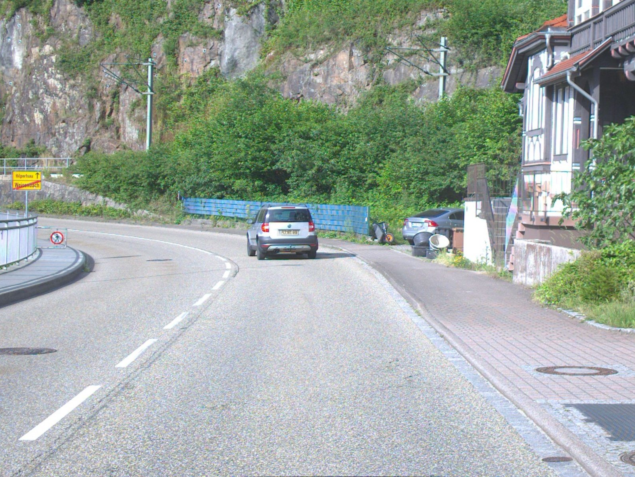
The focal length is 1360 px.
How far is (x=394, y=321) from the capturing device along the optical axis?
64.7 ft

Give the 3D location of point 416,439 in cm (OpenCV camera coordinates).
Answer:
(70, 141, 959)

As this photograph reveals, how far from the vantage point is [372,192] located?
2413 inches

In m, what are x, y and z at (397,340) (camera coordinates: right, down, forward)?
(1.00, 1.27, 16.96)

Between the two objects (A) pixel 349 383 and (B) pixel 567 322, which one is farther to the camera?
(B) pixel 567 322

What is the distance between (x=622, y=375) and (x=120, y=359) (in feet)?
17.4

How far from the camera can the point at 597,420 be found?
10376mm

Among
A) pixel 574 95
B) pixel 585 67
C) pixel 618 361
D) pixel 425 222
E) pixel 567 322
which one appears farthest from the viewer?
pixel 425 222

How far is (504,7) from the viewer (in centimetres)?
7408

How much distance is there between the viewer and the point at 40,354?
15.4m

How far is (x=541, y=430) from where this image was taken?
32.5ft

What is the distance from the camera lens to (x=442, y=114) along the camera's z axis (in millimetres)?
60472

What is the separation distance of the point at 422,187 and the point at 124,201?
78.7ft

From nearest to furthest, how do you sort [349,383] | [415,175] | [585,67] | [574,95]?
[349,383] < [585,67] < [574,95] < [415,175]

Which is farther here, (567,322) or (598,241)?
(598,241)

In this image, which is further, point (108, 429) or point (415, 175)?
point (415, 175)

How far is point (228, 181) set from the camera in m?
67.3

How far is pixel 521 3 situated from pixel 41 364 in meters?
64.6

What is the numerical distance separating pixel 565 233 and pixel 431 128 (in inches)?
1334

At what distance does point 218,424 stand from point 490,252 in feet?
85.7

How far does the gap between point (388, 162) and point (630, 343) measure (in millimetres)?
45434

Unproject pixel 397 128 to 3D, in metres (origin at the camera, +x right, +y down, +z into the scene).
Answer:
(3.63, -4.98, 61.84)

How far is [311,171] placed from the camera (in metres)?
64.0
